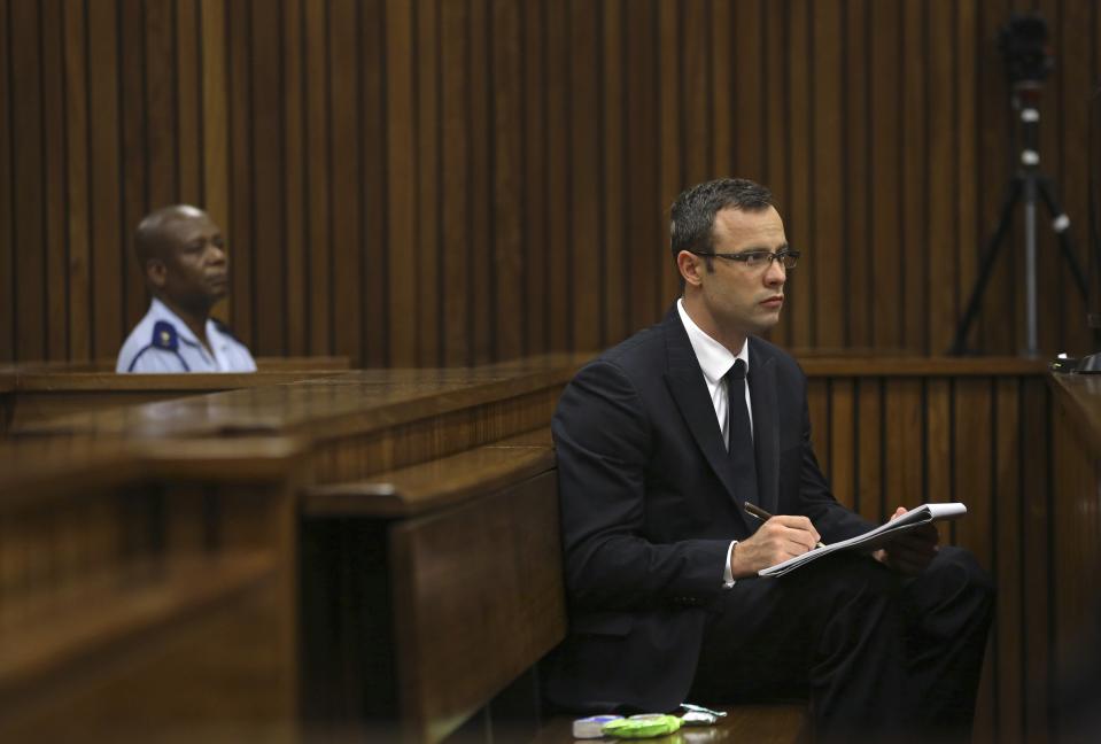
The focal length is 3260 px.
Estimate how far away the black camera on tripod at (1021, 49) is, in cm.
1116.4
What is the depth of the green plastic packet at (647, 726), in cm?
550.4
